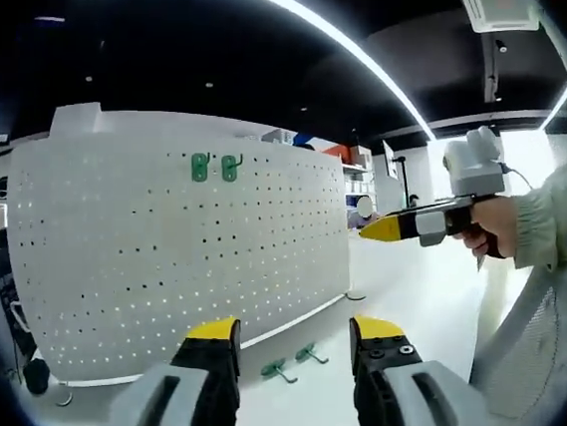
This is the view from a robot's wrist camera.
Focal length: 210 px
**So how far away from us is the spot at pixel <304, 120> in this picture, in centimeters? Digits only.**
367.3

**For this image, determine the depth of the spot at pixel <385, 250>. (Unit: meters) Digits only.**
0.976

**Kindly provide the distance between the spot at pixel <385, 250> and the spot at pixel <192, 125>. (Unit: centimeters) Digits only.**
281.2

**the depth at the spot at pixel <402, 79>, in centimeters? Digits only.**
245.0

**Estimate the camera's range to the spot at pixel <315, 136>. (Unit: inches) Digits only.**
170.5

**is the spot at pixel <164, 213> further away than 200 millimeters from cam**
Yes

